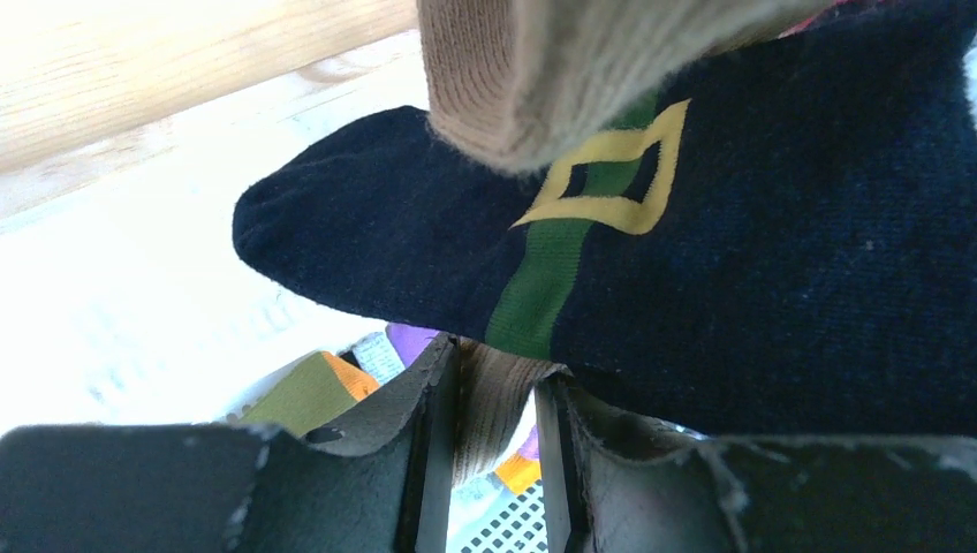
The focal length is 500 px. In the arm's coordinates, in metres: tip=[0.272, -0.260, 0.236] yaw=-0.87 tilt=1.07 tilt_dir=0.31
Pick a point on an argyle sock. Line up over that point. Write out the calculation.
Argyle sock: at (744, 293)
Spot straight below the gripper: (496, 341)
Gap right in the picture ~ -0.004 m
Gap up in the picture ~ 0.011 m
Picture right, in the arm's axes = (cos(yaw), sin(yaw)) = (cos(-0.87), sin(-0.87)) = (0.645, -0.764)
Picture up, in the arm's axes = (-sin(yaw), cos(yaw)) = (0.764, 0.645)
Move = gap right * picture right + gap up * picture up = -0.004 * (0.645, -0.764) + 0.011 * (0.764, 0.645) = (0.006, 0.010) m
Target = tip + move = (0.272, -0.260) + (0.006, 0.010) = (0.278, -0.250) m
Length of the move = sqrt(0.006**2 + 0.010**2) = 0.012 m
Lined up before the move (within 0.02 m)? 0.012 < 0.02, so yes
